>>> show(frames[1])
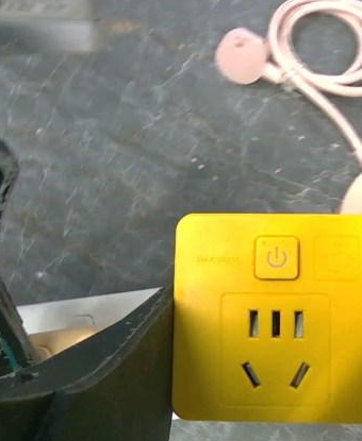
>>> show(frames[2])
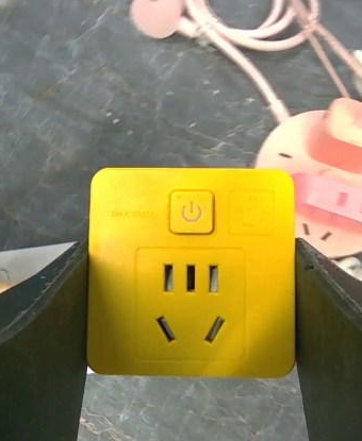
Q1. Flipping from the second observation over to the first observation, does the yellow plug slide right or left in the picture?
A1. Right.

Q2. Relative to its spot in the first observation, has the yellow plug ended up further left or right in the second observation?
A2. Left.

